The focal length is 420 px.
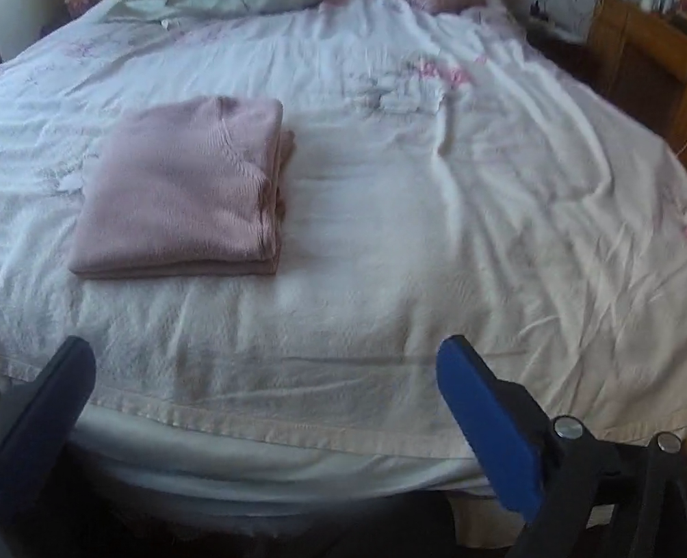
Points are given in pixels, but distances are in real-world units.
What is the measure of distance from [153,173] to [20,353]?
25.0 cm

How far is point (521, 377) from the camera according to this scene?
375mm

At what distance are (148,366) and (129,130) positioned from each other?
0.295 m

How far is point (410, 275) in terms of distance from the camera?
0.406 m

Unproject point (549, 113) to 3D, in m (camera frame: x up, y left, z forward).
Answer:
(0.284, -0.392, 0.663)

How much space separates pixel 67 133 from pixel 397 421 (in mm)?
617

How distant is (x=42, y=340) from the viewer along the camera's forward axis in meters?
0.345

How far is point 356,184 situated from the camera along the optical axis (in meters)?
0.483

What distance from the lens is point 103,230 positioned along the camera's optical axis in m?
0.371

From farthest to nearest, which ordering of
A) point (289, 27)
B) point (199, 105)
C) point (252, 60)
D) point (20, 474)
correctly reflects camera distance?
point (289, 27)
point (252, 60)
point (199, 105)
point (20, 474)

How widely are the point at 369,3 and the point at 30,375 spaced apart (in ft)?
4.095

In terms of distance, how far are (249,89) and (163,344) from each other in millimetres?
469

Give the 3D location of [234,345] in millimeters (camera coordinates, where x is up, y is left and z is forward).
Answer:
(-60, 95, 360)

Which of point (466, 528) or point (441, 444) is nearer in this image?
point (441, 444)

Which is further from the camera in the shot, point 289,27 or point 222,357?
point 289,27

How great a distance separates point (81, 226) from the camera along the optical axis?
37.3 cm

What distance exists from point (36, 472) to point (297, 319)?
1.007 feet

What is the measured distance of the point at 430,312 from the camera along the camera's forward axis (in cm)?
38.6

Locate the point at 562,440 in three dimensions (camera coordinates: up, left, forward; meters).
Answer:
(-0.037, -0.050, 0.080)

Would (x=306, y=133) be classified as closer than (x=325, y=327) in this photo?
No

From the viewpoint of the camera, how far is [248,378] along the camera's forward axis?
1.174 ft

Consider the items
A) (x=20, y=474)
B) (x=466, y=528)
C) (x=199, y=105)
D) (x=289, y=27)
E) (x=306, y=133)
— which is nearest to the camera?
(x=20, y=474)

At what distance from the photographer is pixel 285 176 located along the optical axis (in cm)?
48.9
